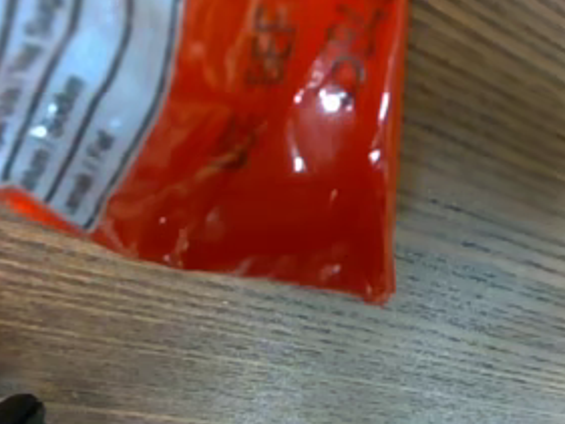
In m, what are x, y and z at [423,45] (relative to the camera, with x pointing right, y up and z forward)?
(0.022, 0.026, 0.100)

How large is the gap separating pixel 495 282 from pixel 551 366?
34 millimetres

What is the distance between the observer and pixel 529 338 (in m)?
0.14

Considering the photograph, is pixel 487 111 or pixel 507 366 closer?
pixel 487 111

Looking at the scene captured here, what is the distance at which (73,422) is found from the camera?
0.12 metres

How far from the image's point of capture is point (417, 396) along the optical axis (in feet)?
0.45

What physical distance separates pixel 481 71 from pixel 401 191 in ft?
0.08

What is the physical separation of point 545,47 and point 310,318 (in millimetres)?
63

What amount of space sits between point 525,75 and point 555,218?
0.106 feet

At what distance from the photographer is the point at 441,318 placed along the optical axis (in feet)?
0.42

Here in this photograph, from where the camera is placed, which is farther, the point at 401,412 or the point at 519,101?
the point at 401,412

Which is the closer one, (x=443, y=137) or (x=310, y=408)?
(x=443, y=137)

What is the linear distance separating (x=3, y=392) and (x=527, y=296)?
0.324 feet

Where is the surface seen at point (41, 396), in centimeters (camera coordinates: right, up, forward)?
(-3.9, -3.0, 11.3)

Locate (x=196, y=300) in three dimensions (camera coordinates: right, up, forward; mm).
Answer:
(-14, -15, 112)

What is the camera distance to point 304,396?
5.07 inches

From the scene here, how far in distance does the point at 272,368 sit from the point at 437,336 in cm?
3.4

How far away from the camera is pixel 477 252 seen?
123 millimetres

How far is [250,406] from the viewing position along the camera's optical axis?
12.6 cm

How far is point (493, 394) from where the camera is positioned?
0.472ft

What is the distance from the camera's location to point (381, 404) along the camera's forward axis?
0.14 metres
